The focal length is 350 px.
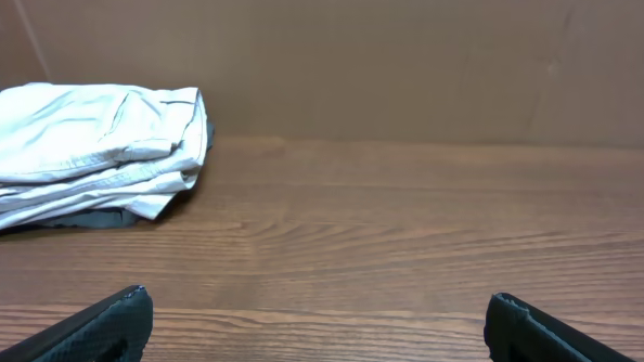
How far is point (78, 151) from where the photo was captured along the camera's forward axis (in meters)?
0.38

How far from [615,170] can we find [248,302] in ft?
1.96

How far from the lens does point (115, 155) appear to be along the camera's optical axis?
38.2 cm

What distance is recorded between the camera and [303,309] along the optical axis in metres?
0.30

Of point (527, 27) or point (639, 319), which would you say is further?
point (527, 27)

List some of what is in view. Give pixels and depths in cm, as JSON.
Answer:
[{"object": "brown wall", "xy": [352, 51], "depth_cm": 54.9}]

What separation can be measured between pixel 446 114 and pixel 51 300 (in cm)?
58.2

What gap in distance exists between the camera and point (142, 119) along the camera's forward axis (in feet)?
1.56

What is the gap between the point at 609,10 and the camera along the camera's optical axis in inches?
20.73

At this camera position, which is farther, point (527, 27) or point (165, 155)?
point (527, 27)

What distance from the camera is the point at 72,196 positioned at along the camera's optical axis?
1.181 feet

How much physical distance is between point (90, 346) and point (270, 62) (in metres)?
0.54

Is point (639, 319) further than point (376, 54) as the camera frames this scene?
No

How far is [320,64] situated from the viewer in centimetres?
55.9

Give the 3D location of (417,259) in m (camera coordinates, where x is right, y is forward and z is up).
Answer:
(0.098, 0.360, -0.081)

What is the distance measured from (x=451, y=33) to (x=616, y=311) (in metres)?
0.41

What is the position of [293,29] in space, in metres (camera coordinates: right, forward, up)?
(-0.044, 0.533, 0.229)

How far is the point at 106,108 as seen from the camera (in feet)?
1.58
